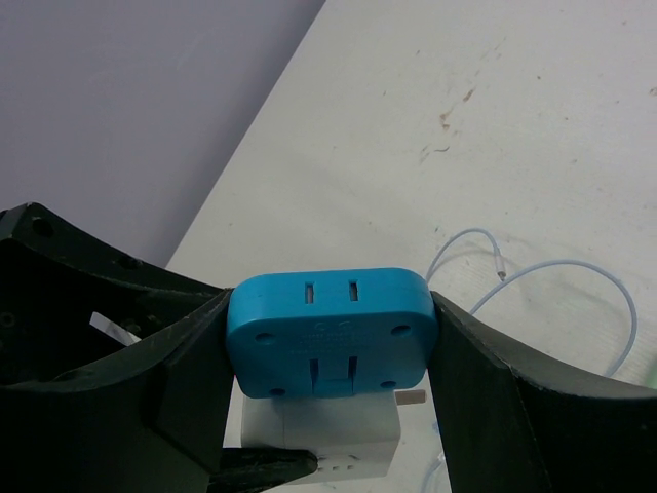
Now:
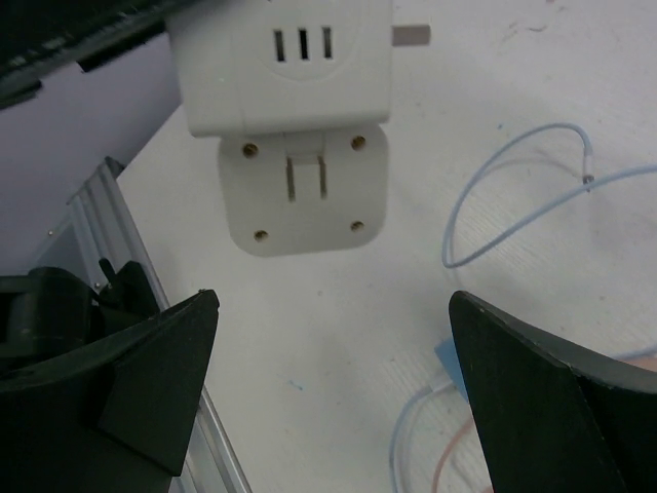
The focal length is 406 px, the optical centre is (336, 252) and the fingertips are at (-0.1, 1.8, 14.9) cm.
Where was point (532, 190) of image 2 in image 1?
[473, 276]
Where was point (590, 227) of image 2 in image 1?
[524, 298]
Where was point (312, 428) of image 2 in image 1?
out of view
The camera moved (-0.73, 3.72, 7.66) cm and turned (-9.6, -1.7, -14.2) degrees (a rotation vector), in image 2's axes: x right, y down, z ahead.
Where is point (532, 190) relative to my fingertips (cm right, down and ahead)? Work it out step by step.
Same point in image 1: (473, 276)
Lens distortion: small
Corrected for the turn = (473, 276) rotated by (9.6, 1.7, 14.2) degrees = (484, 243)
Parallax in y = 243 - 190 = 53 px
Pixels from centre = 243 - 252 = -9 px
Depth = (focal length * move down - pixels from centre * move ahead) / parallax = (406 * 3.72 - (-9) * 7.66) / 53 = (1510.32 - (-68.94)) / 53 = 1579.26 / 53 = 29.8 cm
Right of the camera = (x - centre x) * depth / focal length = (532 - 336) * 29.8 / 406 = 14.4 cm
Down from the camera = (y - centre y) * depth / focal length = (190 - 252) * 29.8 / 406 = -4.6 cm
From the fingertips = (right, down, depth) - fingertips = (14.4, -4.6, 29.8) - (-0.1, 1.8, 14.9) = (14.5, -6.4, 14.9) cm
If I closed now, would that point be between the fingertips? no
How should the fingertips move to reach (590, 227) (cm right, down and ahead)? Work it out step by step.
Same point in image 1: (524, 298)
Lens distortion: small
Corrected for the turn = (524, 298) rotated by (9.6, 1.7, 14.2) degrees = (527, 277)
Parallax in x = 527 - 590 = -63 px
Pixels from centre = 527 - 336 = 191 px
Depth = (focal length * move right - pixels from centre * move ahead) / parallax = (406 * (-0.73) - 191 * 7.66) / (-63) = (-296.38 - 1463.06) / (-63) = -1759.44 / (-63) = 27.9 cm
Right of the camera: about 17.7 cm
Down from the camera: about -1.8 cm
From the fingertips = (right, down, depth) - fingertips = (17.7, -1.8, 27.9) - (-0.1, 1.8, 14.9) = (17.8, -3.6, 13.0) cm
If I closed now, would that point be between the fingertips? no
